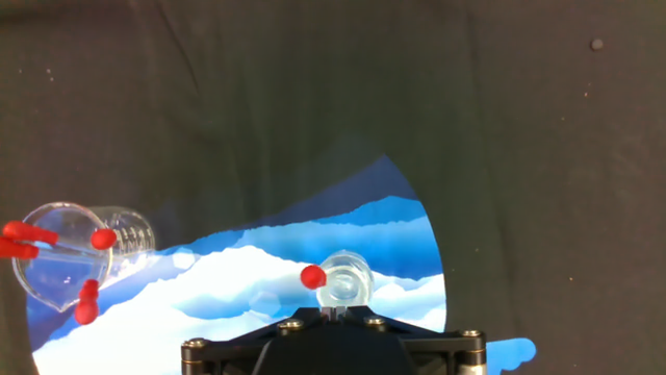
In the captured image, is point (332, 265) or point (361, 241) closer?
point (332, 265)

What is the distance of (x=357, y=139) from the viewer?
1.342ft

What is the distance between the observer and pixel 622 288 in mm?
397

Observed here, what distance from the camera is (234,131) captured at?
41.3 cm

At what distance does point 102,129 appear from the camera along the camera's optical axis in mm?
418

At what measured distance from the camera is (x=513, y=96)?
404mm

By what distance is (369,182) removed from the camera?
408 mm

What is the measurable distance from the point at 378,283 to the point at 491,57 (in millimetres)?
217

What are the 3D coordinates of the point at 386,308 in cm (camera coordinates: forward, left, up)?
(40.5, -4.3, -9.9)

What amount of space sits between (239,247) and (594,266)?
30.3cm

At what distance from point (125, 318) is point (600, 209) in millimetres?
420

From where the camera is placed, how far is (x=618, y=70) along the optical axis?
40.0cm

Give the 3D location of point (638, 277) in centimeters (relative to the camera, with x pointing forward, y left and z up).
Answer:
(39.7, -25.4, -7.0)

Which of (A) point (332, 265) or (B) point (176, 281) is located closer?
(A) point (332, 265)

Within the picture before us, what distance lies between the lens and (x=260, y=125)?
41.2 cm

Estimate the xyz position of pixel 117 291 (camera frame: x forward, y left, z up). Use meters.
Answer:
(0.415, 0.194, -0.085)

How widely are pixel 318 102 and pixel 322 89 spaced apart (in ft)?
0.04

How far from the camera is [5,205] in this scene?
420 mm

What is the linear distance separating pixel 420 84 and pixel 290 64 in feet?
0.38

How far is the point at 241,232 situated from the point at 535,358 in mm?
273
